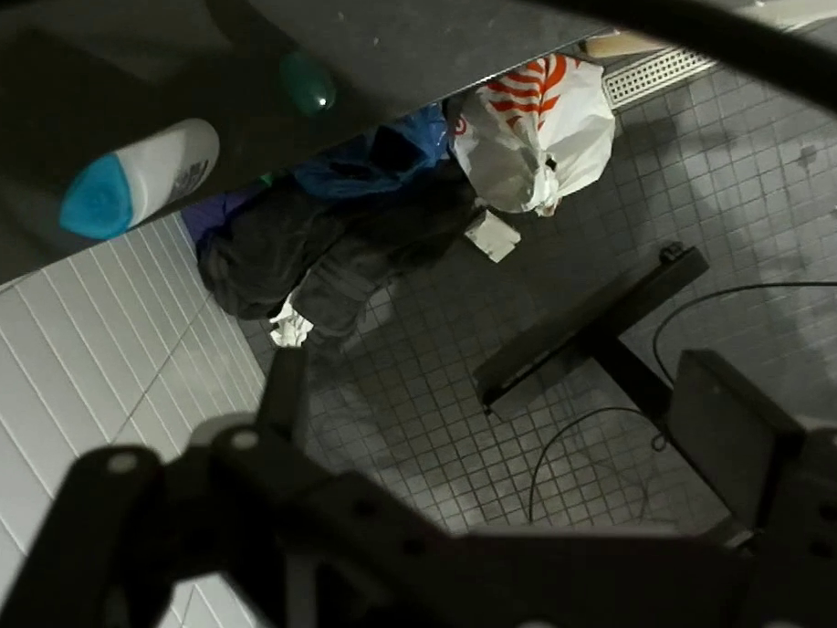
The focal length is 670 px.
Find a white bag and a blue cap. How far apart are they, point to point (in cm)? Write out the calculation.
White bag: at (535, 127), depth ≈ 126.6 cm
Blue cap: at (97, 202), depth ≈ 36.0 cm
Difference in the image plane ≈ 53.8 cm
Depth difference = 126.6 - 36.0 = 90.6 cm
Distance = sqrt(difference in the image plane^2 + depth difference^2) = sqrt(53.8^2 + 90.6^2) = 105.4 cm
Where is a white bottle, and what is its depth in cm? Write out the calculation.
Position in the image: (150, 172)
Edge pixels: (120, 148), (156, 209)
Apparent size = sqrt((156 - 120)^2 + (209 - 148)^2) = 71 px
Actual size ≈ 4.0 cm
Depth = focal length * actual size / apparent size = 670 * 4.0 / 71 = 37.7 cm
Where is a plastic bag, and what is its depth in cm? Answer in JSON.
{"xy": [381, 159], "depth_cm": 129.9}
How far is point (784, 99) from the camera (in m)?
1.547
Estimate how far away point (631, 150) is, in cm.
156.5
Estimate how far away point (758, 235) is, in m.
1.649
